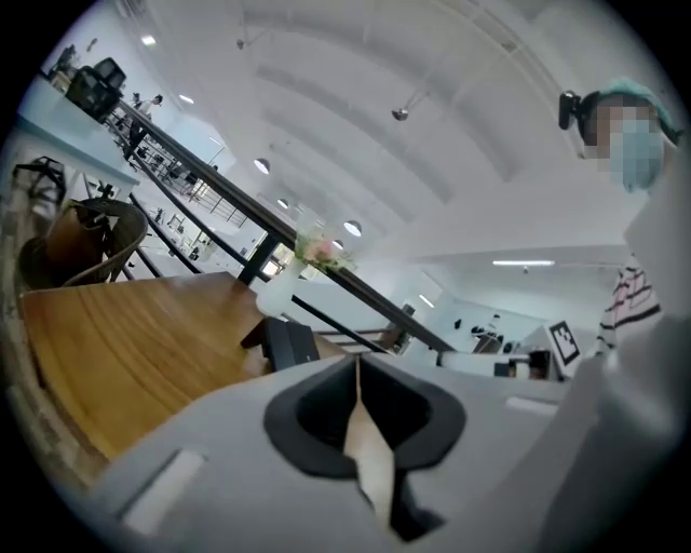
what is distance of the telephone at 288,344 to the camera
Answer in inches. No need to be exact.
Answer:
Around 13 in.
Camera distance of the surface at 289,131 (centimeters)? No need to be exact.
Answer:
Around 370 cm.
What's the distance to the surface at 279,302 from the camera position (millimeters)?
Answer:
Around 533 mm.
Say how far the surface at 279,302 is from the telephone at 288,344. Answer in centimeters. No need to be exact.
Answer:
Around 24 cm.
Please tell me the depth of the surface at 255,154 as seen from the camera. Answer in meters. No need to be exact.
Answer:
Around 4.26 m.
